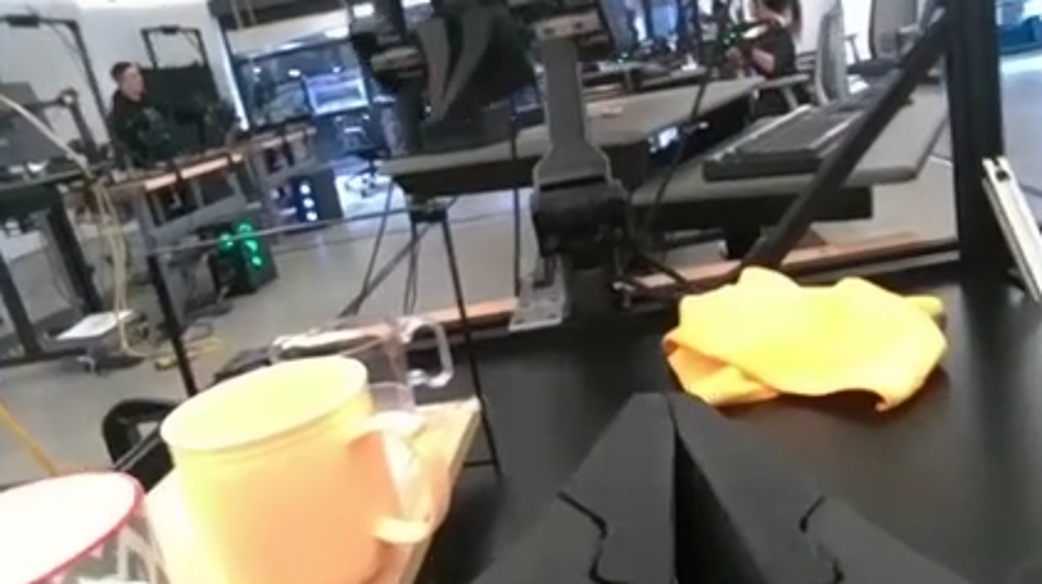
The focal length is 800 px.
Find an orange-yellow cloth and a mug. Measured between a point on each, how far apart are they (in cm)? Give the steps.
Orange-yellow cloth: pixel (773, 337), depth ≈ 56.3 cm
Mug: pixel (278, 439), depth ≈ 31.1 cm
Offset across the image ≈ 25.0 cm
Depth offset = 56.3 - 31.1 = 25.2 cm
Straight-line distance = sqrt(offset across the image^2 + depth offset^2) = sqrt(25.0^2 + 25.2^2) = 35.5 cm
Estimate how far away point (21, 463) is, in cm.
270.4
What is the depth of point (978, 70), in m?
0.661
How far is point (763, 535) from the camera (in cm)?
6.8
